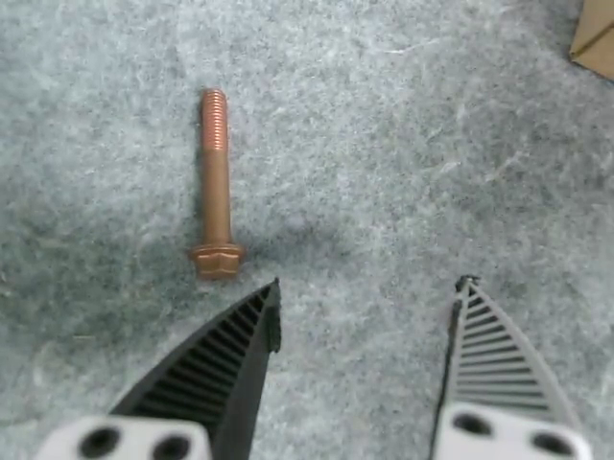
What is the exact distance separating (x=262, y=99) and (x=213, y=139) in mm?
30

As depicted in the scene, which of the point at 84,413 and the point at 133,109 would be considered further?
the point at 133,109

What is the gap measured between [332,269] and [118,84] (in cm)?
11.2

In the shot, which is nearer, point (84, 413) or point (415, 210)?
point (84, 413)

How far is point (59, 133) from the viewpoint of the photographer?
0.541 feet

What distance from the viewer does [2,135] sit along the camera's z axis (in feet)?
0.530

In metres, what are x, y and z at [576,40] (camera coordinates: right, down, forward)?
(0.130, -0.091, 0.209)

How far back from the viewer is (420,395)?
0.532 feet

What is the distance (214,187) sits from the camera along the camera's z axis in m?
0.162

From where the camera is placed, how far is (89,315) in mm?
151

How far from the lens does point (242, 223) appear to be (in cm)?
16.7

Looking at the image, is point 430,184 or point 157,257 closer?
point 157,257

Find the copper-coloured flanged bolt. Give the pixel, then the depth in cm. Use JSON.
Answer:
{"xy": [215, 183], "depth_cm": 16.3}

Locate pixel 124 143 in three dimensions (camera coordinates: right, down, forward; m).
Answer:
(-0.070, -0.033, 0.168)

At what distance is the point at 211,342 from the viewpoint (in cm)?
10.2

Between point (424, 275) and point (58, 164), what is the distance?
14.7 centimetres

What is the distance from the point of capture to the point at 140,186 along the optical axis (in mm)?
165

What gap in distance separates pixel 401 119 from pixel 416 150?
1.6 cm
